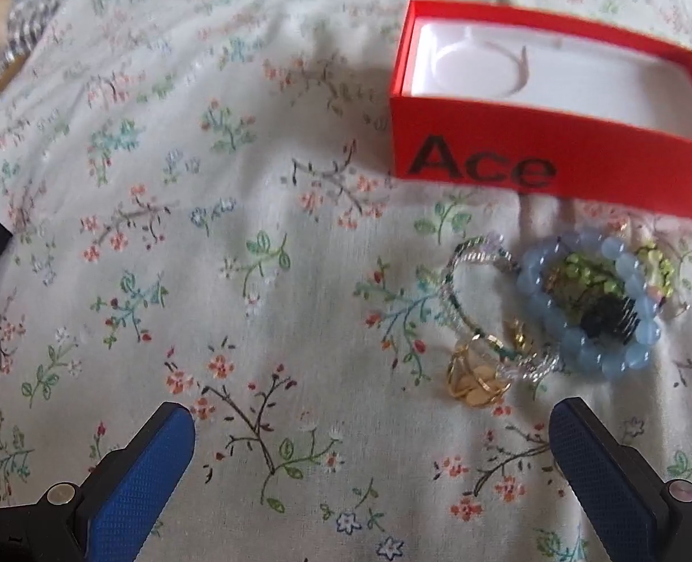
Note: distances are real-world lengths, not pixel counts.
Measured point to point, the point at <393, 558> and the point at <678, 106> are 10.1 inches apart.
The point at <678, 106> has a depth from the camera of 6.2 inches.
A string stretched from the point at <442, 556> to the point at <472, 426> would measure 2.1 inches.
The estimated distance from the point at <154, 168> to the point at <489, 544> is 9.9 inches.
